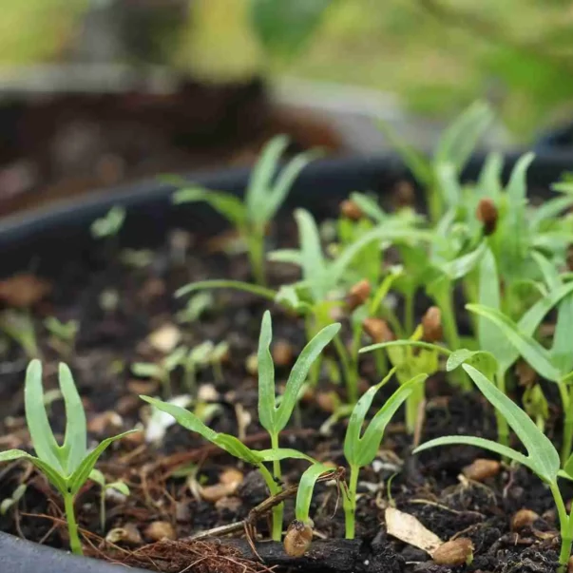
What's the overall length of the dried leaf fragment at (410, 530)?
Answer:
Around 11 millimeters
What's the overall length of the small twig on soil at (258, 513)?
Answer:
Around 28 millimeters
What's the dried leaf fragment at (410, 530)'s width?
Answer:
Around 4 millimeters
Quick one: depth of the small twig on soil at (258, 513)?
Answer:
Around 242 millimeters
